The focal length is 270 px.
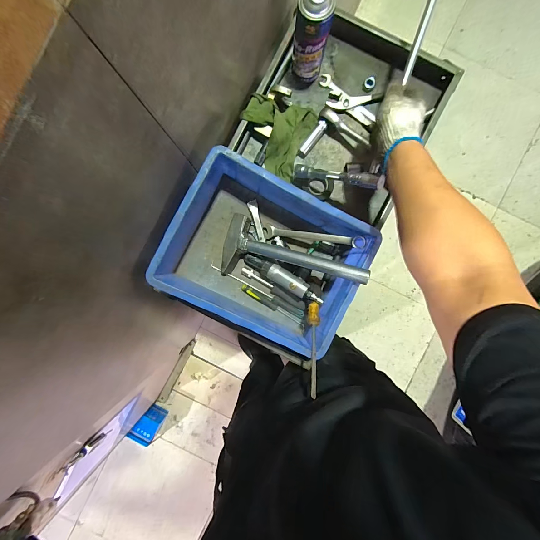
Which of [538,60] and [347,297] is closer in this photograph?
[347,297]

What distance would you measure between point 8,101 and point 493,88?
67.77 inches

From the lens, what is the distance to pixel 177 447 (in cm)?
134.5

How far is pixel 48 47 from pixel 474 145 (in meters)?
1.58

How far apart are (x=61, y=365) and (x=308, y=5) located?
0.68 metres

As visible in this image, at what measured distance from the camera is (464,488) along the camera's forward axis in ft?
0.53

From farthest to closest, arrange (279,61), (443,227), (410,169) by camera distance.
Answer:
(279,61), (410,169), (443,227)

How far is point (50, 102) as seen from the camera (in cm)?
21.0

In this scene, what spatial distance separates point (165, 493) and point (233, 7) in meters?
1.84

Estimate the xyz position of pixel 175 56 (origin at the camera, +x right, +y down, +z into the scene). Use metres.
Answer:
(-0.108, -0.243, 0.313)

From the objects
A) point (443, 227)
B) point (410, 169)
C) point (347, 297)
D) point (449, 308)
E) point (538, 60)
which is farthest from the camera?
point (538, 60)

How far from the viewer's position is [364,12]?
1292 mm

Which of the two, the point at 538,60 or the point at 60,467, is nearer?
the point at 60,467

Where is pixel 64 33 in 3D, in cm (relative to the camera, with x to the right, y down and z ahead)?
(-14.9, -17.1, 19.9)

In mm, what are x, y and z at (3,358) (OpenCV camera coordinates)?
(-280, 93, 289)

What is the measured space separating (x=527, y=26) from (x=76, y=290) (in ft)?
6.59

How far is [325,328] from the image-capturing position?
50.4 centimetres

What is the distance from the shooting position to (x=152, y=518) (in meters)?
1.40

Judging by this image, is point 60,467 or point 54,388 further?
point 60,467

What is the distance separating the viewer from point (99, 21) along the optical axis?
21.9 centimetres

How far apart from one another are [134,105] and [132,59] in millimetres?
42

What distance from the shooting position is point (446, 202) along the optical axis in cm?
33.2

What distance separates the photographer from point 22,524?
44.9 cm
